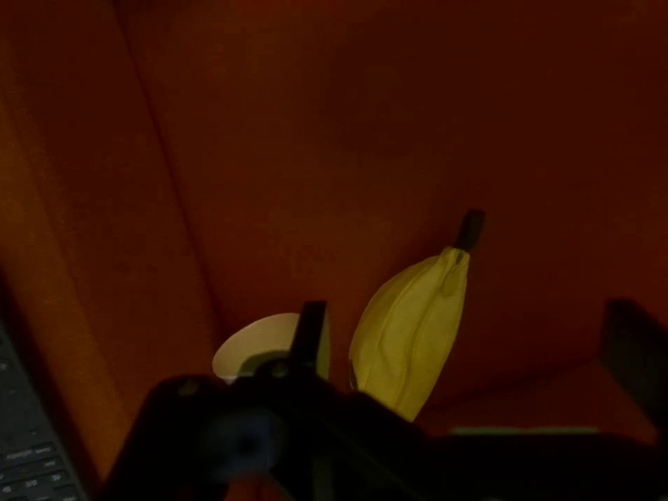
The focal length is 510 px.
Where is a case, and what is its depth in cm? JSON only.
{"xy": [407, 334], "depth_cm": 44.1}
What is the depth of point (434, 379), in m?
0.459
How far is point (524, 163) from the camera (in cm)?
48.7
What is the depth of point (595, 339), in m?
0.540
